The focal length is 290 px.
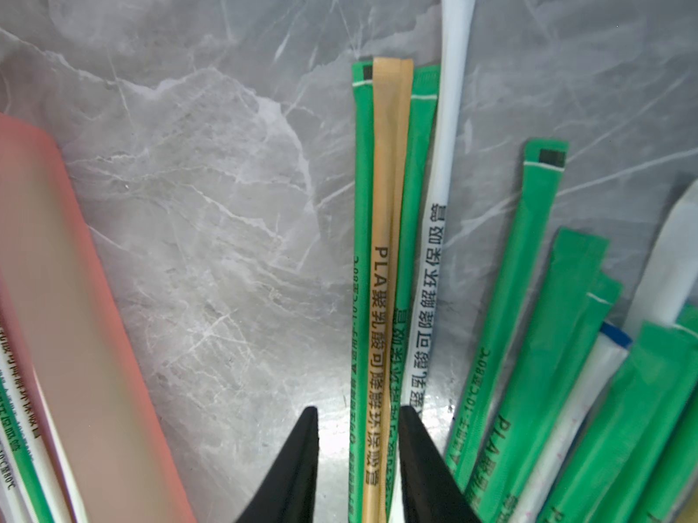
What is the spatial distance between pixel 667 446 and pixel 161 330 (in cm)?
21.6

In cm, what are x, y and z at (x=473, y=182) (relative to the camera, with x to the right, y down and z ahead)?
(4.7, -2.7, 10.7)

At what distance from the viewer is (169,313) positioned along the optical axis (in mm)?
156

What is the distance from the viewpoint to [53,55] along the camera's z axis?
6.41 inches

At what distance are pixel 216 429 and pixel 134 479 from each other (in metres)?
0.04

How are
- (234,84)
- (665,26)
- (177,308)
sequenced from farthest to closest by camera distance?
(177,308) > (234,84) > (665,26)

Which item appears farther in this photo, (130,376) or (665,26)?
(130,376)

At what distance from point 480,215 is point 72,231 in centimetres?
20.0

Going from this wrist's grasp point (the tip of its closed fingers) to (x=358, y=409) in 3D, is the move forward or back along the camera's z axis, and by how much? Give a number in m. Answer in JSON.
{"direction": "forward", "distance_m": 0.029}

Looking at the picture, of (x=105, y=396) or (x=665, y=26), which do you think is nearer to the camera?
(x=665, y=26)

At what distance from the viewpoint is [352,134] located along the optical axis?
11.8cm

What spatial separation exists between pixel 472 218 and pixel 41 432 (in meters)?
0.28

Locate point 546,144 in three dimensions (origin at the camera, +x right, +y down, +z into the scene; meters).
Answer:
(0.068, -0.037, 0.098)

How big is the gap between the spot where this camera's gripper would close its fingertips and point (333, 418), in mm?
43

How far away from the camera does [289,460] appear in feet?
0.24

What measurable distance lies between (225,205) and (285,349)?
2.69 inches

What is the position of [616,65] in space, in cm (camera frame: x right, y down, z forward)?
(8.7, -5.9, 9.0)

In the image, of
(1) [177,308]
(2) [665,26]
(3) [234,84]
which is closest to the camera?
(2) [665,26]

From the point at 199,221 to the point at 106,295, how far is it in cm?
7.1

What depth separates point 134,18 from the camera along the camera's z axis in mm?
145

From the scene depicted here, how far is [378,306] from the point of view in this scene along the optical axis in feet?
0.38

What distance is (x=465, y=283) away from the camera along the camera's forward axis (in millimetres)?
111

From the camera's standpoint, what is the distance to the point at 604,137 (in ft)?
0.31

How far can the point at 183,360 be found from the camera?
0.514 feet

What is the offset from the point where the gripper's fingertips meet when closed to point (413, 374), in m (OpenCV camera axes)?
(0.022, -0.006, 0.024)

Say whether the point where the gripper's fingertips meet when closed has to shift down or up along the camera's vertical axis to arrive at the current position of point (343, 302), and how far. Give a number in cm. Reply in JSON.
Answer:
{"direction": "up", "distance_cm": 3.3}
